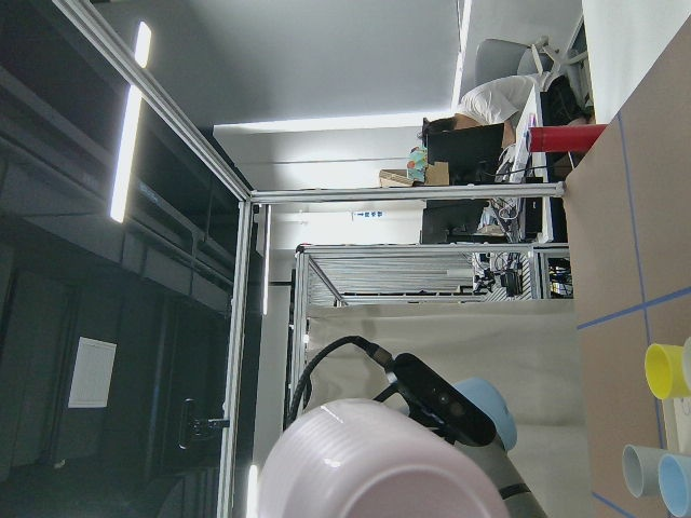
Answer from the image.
Q: How far off is the spot at [537, 327] from whoever took this picture, in m? Return JSON.
A: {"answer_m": 1.87}
Q: Can you tell how far the spot at [544, 465] is from the camera, in m? Return JSON.
A: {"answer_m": 1.74}
Q: Which is nearer to the camera, would you say: the spot at [503, 116] or the spot at [676, 411]? Return JSON.
A: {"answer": "spot at [676, 411]"}
